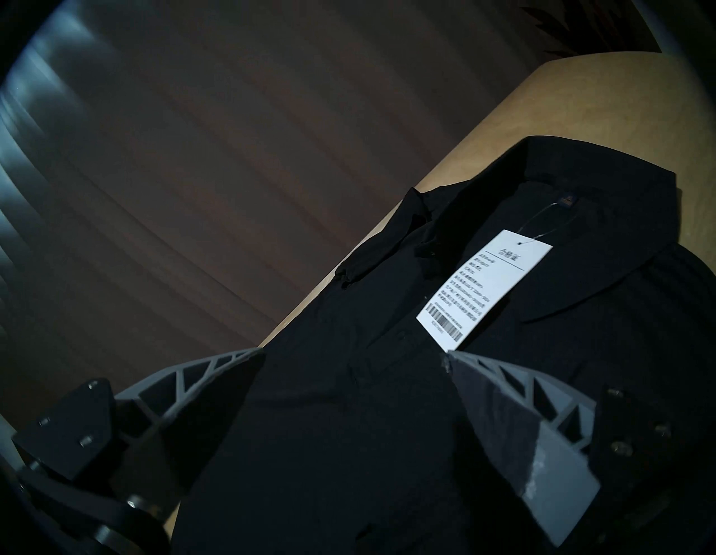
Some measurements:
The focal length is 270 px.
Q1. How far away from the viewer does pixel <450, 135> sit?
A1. 91.2 cm

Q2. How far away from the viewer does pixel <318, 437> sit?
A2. 24.9 cm

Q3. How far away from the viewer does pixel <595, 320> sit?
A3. 13.2 cm

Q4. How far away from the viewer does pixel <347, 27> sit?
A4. 73.9 cm

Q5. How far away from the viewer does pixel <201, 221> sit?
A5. 100.8 cm

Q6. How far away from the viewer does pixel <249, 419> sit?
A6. 39.3 cm

